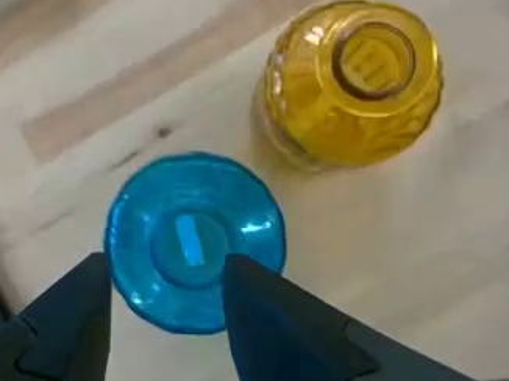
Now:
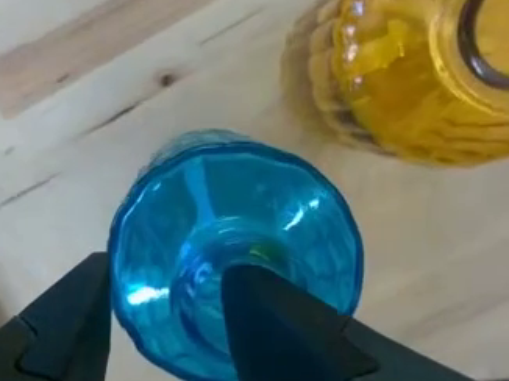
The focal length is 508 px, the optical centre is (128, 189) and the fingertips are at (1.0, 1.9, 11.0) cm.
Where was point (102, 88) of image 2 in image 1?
[113, 139]
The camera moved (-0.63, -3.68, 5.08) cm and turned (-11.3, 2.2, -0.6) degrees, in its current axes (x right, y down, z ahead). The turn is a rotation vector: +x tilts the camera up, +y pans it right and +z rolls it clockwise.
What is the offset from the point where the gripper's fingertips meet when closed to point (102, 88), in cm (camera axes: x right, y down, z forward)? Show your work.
In image 1: (113, 139)
Lens distortion: small
Corrected for the turn = (113, 139) rotated by (11.3, -2.2, 0.6) degrees = (93, 34)
Disparity in y = 34 - 88 = -54 px
Pixels from centre = 34 - 189 = -155 px
Depth = (focal length * move down - pixels from centre * move ahead) / disparity = (508 * (-3.68) - (-155) * 5.08) / (-54) = (-1869.44 - (-787.4)) / (-54) = -1082.04 / (-54) = 20.0 cm
Right of the camera = (x - centre x) * depth / focal length = (102 - 128) * 20.0 / 508 = -1.0 cm
Down from the camera = (y - centre y) * depth / focal length = (88 - 189) * 20.0 / 508 = -4.0 cm
From the fingertips = (right, down, depth) - fingertips = (-1.0, -4.0, 20.0) - (1.0, 1.9, 11.0) = (-2.0, -5.9, 9.0) cm
Between the fingers? no
